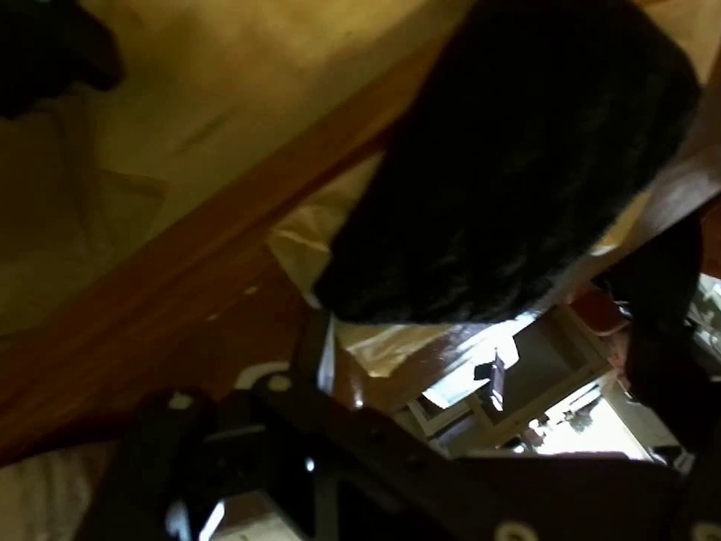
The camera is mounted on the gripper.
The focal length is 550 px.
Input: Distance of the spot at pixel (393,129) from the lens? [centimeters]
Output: 20.3
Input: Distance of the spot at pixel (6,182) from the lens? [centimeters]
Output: 29.7
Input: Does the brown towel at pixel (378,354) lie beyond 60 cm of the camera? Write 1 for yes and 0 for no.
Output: 0
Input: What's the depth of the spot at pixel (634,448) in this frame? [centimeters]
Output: 304.8
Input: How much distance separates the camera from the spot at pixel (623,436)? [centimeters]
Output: 310.0
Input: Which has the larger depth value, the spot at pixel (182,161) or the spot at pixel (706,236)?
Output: spot at pixel (706,236)
